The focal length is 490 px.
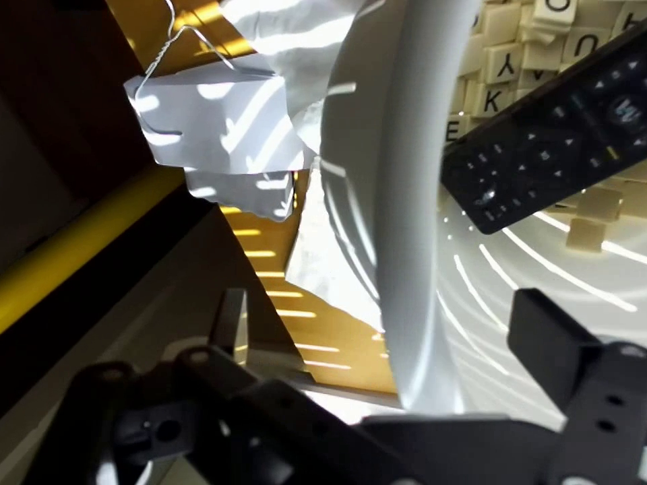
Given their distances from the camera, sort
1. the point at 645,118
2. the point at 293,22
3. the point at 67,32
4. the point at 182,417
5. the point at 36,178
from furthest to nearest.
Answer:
the point at 36,178
the point at 67,32
the point at 293,22
the point at 645,118
the point at 182,417

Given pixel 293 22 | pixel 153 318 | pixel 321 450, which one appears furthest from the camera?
pixel 153 318

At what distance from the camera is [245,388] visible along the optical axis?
0.311 ft

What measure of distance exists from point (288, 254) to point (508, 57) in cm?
28.9

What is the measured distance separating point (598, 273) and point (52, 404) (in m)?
0.858

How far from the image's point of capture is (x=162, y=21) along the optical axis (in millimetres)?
382

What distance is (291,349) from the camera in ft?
2.292

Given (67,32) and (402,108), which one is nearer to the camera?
(402,108)

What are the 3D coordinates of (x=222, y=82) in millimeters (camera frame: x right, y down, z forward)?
(-79, -126, 385)

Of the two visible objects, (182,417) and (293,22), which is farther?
(293,22)

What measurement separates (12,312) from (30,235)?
1.648 metres

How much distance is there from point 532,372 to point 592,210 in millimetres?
158

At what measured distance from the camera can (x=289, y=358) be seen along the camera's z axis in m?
0.683

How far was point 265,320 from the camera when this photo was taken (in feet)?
2.630

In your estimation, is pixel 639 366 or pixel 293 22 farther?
pixel 293 22

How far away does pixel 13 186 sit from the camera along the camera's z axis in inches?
78.38

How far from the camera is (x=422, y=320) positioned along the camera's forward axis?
0.123m

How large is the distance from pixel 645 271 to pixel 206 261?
0.926m

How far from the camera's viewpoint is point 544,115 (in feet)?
0.786

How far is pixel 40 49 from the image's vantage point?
165.9 centimetres

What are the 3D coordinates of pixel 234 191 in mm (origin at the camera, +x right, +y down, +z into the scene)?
(-81, -46, 444)

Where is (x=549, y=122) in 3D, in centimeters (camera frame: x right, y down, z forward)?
(10.5, -5.6, 24.0)

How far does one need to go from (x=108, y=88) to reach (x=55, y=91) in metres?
0.281
